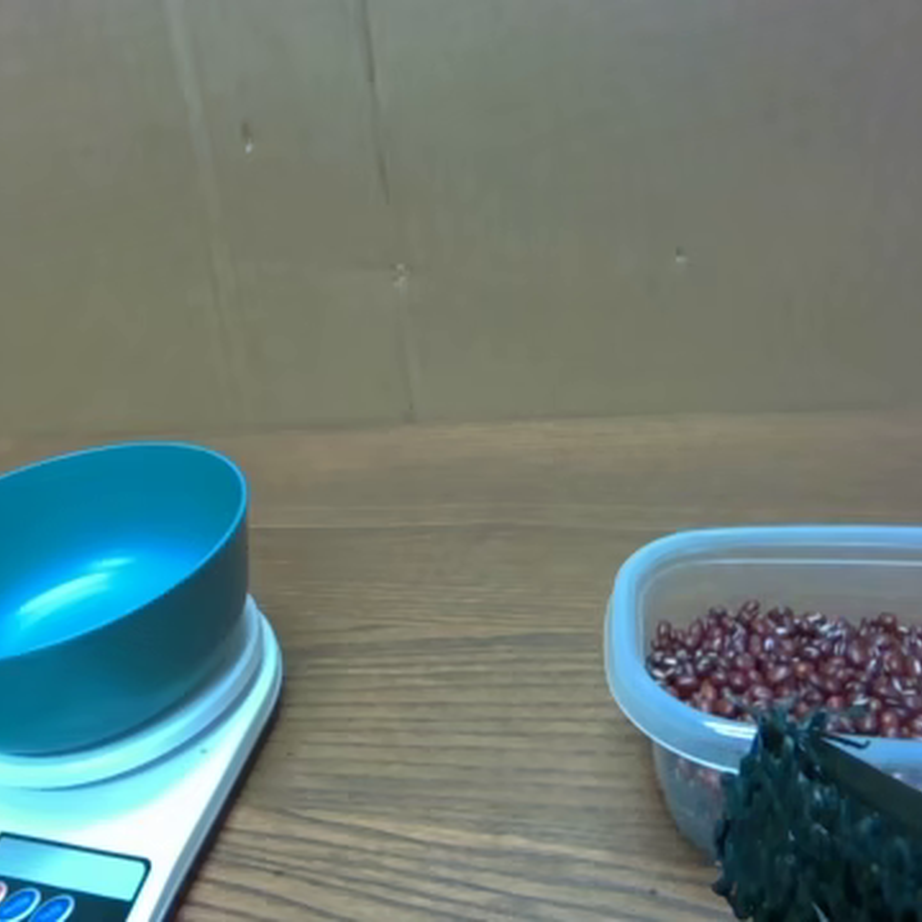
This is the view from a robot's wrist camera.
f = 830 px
Going by the picture, should the bowl near column 44, row 610 be shifted left or right to make it less off-centre?
[A] left
[B] right
=> [B] right
To get the bowl near column 44, row 610 more centred, should the arm rotate the camera a bit right?
[A] yes
[B] no
=> [B] no
Nudging the scale near column 67, row 841 so it sits further from the image's vertical centre line means moving it which way, right or left?
[A] left
[B] right
=> [A] left
